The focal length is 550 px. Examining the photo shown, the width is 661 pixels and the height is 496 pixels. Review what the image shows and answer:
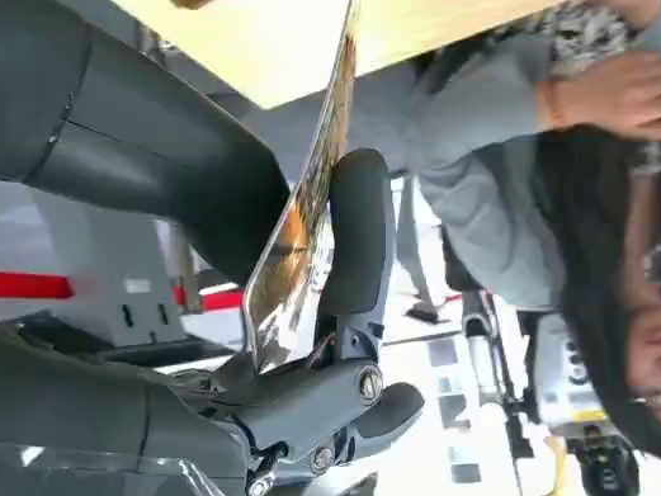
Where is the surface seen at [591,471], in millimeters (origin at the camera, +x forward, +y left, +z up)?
(1742, -831, -713)

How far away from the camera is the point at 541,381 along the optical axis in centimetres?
171.1

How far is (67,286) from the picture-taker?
1087mm

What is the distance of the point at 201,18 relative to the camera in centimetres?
47.4

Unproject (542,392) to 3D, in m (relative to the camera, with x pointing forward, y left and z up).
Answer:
(1.706, -0.655, -0.450)

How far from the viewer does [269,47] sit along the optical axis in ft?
1.775

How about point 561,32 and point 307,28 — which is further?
point 561,32

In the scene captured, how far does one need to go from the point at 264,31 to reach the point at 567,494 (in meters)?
1.704

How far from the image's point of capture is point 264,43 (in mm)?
533

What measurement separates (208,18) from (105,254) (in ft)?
2.380

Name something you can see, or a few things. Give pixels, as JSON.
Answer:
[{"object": "glossy card", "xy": [298, 231]}]

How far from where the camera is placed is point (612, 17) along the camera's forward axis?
2.637ft

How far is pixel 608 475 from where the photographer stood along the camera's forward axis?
5.620 ft

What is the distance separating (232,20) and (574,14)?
0.538m

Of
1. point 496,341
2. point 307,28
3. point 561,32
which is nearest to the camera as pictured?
point 307,28

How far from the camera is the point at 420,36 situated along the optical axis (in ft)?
1.874

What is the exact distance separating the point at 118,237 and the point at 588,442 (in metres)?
1.490
